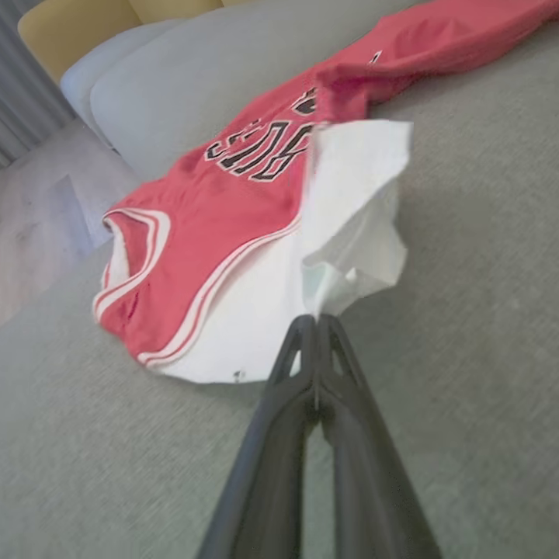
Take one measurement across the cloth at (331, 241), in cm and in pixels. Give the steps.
Actual span ≈ 12.9 cm
Opposite edges: (236, 382), (411, 125)
Span in pixels = √((411 - 236)² + (382 - 125)²) = 311 px
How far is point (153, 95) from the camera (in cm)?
71.4
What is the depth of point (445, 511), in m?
0.10
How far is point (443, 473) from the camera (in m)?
0.11
